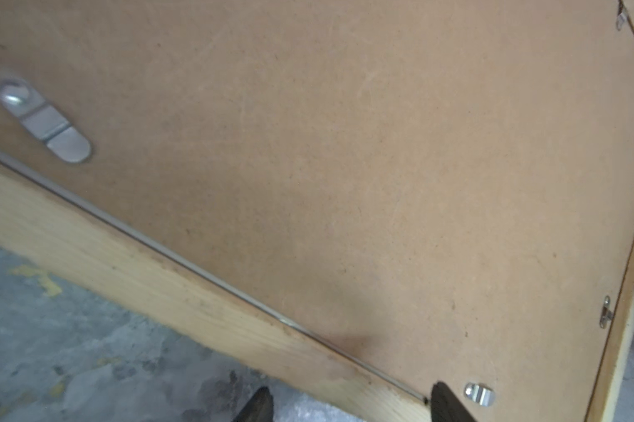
Query: which direction should the robot hand go, and how much, to face the small clips located at 42,118 straight on
Result: left: 8.3cm, then up: 8.2cm
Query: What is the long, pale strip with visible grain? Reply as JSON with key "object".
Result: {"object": "wooden frame edge"}
Query: What's the forward offset of the small clips located at 42,118 from the fingertips along the tool axis?
Result: ~2.2cm
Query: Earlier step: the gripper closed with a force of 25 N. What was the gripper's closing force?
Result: The gripper closed with a force of 25 N.
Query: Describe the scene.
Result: A flat brown board sits inside a pale wooden frame, with several small metal pieces fixed around its edges. Below the frame is a worn grey surface with some yellowish marks. Dark gripper tips show at the bottom of the view.
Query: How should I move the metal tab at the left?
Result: Swivel it gently around its round fastener rather than pulling it up, so it doesn't bend or come loose.
